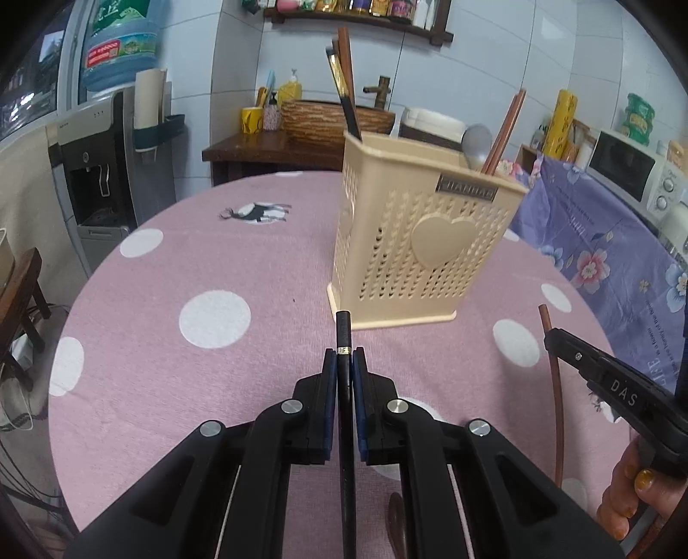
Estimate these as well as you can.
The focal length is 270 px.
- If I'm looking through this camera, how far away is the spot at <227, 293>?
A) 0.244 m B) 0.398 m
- A)
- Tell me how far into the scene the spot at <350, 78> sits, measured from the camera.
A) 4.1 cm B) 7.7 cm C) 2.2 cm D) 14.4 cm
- D)
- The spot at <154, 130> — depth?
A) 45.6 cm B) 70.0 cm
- A)
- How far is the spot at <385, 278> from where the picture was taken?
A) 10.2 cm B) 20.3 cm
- B)
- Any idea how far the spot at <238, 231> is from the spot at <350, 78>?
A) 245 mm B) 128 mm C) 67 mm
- A)
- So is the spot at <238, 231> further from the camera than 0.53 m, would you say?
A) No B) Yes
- A)
